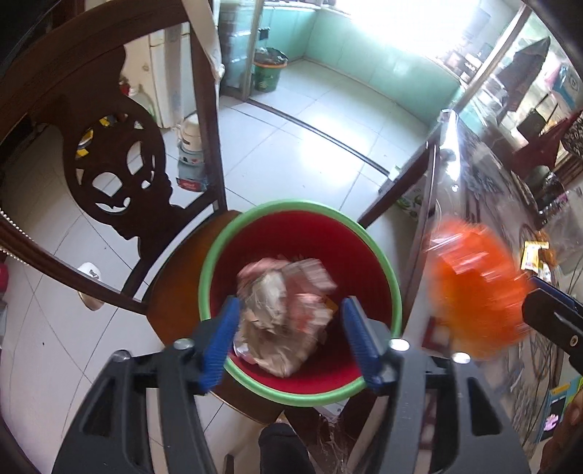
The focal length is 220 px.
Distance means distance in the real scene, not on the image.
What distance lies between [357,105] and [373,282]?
77.87 inches

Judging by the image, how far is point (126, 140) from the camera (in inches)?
8.66

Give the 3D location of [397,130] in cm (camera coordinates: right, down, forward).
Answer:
(95.8, -103.8, 168.0)

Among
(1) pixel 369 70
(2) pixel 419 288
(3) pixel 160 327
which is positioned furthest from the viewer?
(1) pixel 369 70

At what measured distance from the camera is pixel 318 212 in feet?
0.959

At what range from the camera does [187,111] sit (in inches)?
46.94

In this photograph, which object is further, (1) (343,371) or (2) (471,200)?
(2) (471,200)

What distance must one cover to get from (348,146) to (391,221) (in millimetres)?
596

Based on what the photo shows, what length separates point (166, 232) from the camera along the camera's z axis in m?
0.396

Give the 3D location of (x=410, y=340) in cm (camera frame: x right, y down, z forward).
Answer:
(11.8, 9.5, 18.6)

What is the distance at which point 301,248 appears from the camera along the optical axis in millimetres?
346

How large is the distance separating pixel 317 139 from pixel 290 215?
1.257 meters

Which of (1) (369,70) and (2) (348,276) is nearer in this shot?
(2) (348,276)

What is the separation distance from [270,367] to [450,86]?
2.713m

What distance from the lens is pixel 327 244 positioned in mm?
327

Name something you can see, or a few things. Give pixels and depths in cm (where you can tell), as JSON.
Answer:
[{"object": "blurred orange plastic bag", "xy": [474, 284]}, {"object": "blurred crumpled wrapper", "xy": [281, 314]}, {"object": "wooden chair seat", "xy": [175, 306], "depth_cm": 42.7}]

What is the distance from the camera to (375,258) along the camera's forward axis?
0.289 meters

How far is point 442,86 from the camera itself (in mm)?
1486
